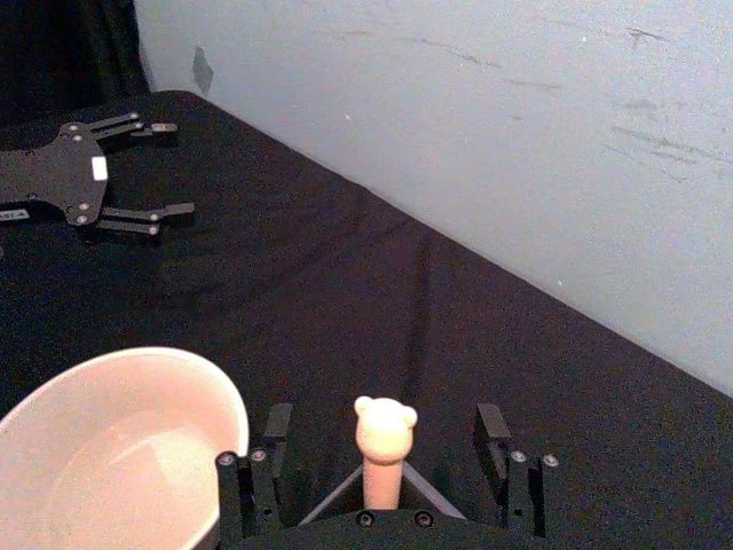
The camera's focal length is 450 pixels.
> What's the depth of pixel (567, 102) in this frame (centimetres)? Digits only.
33.8
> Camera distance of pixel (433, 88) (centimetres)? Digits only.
42.1
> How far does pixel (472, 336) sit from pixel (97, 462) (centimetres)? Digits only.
28.0
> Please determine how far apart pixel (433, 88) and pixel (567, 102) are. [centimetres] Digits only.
12.9
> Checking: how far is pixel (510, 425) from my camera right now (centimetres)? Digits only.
31.8
